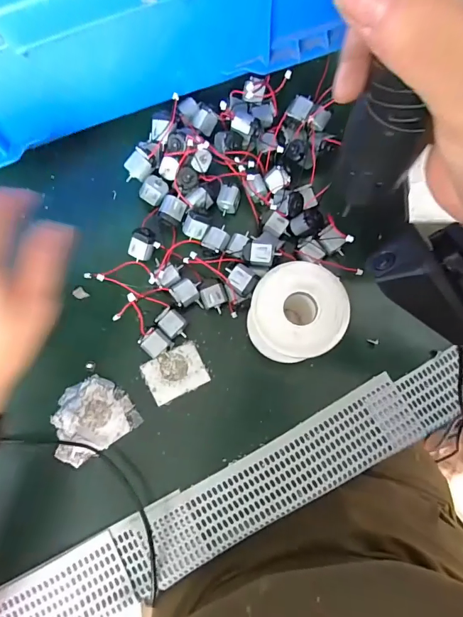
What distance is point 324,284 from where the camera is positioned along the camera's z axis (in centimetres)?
26.1

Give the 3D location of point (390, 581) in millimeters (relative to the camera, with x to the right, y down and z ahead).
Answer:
(82, 141, 203)

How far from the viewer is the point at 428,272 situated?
171 millimetres

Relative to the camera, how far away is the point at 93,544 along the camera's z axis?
291mm

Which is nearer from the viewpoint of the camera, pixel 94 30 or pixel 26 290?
pixel 26 290

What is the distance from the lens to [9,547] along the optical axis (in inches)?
12.41

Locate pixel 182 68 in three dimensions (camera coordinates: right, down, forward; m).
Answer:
(-0.038, -0.190, 0.312)

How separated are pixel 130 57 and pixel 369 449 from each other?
34.6cm

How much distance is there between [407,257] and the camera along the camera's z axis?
179 mm

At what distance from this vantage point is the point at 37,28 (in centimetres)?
22.2

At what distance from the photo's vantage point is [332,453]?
30.1 centimetres

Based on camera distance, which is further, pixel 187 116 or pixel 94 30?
pixel 187 116

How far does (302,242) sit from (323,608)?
0.238 metres

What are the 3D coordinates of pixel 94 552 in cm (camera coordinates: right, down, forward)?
(-10.0, 17.9, 28.9)

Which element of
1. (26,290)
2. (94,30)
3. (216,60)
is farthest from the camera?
(216,60)

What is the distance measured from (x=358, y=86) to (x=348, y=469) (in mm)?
258

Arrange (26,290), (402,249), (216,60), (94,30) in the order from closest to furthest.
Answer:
(402,249), (26,290), (94,30), (216,60)

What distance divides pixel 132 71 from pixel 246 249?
16.3cm

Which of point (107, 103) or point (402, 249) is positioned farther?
point (107, 103)

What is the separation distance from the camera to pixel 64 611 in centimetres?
28.0

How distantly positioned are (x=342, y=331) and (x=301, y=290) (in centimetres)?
3.8

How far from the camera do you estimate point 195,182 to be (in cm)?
31.6

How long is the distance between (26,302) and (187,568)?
0.218 metres
